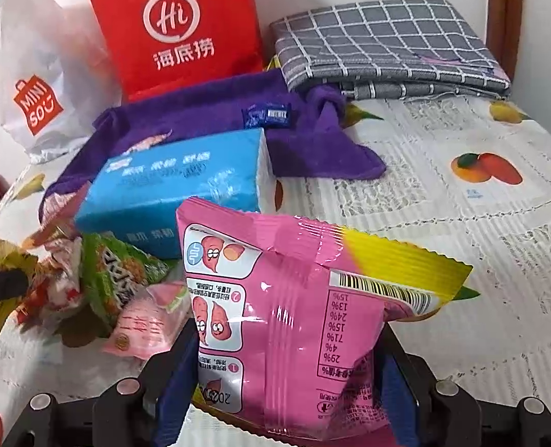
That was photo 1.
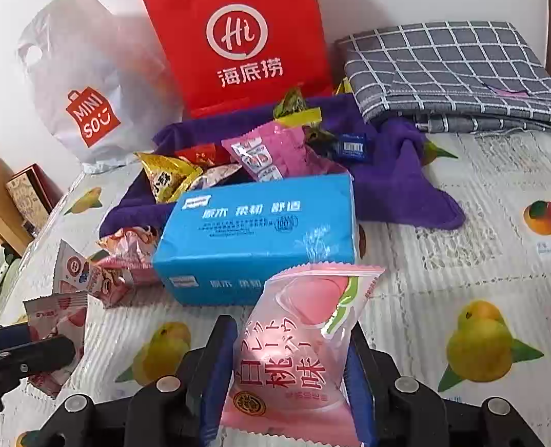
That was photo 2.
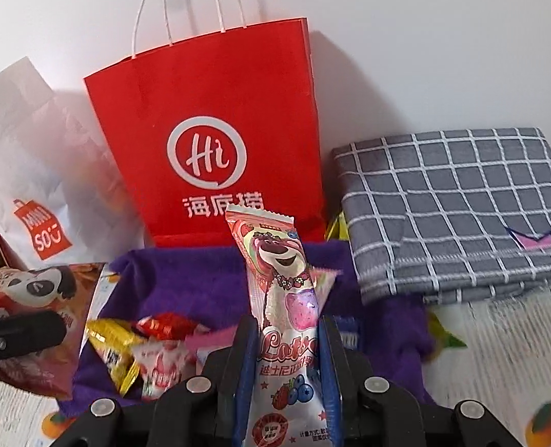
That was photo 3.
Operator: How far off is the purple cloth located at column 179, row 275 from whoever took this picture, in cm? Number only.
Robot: 38.9
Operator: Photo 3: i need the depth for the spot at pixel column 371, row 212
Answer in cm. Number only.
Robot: 33.6
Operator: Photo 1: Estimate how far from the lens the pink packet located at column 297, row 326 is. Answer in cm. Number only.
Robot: 8.4
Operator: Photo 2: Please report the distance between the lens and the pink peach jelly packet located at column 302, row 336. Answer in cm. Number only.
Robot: 9.7
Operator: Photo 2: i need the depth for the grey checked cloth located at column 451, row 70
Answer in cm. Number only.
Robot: 37.7
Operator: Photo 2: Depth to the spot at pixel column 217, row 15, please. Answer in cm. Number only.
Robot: 35.7
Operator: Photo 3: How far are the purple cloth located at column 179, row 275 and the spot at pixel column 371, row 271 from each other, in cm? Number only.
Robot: 24.0
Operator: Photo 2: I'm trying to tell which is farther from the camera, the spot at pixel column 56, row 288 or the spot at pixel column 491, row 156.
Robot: spot at pixel column 491, row 156
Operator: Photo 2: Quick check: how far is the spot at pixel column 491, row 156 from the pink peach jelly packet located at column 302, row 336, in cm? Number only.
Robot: 35.2
